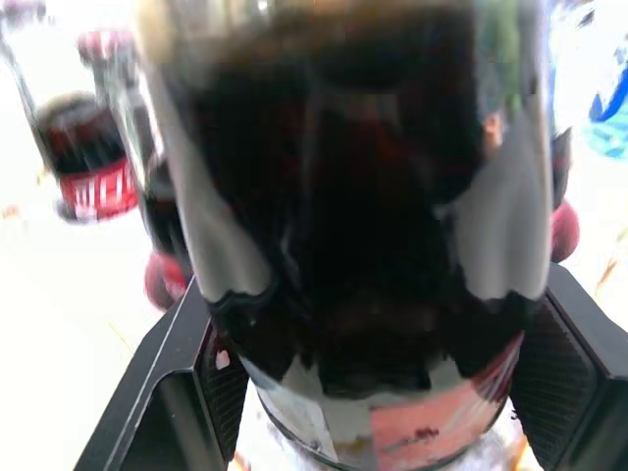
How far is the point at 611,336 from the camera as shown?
0.193 feet

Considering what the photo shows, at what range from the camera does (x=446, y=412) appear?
0.201 feet

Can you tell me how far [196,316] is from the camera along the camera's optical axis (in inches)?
2.61

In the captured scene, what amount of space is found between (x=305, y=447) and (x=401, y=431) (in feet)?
0.067

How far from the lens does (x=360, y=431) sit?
2.40 inches

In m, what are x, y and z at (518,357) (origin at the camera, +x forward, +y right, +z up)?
(0.068, 0.037, -0.022)

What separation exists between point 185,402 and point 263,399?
0.051ft

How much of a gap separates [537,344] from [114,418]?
0.224ft

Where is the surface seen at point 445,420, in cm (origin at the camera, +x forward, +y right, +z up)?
(6.2, 2.2, -3.0)

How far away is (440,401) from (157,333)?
4.6 cm

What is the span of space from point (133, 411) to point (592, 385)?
0.218 ft

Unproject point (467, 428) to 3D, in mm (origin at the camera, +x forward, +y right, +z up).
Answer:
(66, 27, -33)

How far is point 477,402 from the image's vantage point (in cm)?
6.4

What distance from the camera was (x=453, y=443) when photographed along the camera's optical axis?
6.7cm

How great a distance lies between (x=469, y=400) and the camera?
2.45 inches

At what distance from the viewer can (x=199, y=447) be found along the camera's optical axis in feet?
0.204

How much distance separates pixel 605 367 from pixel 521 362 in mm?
16

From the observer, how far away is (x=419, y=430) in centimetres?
6.1
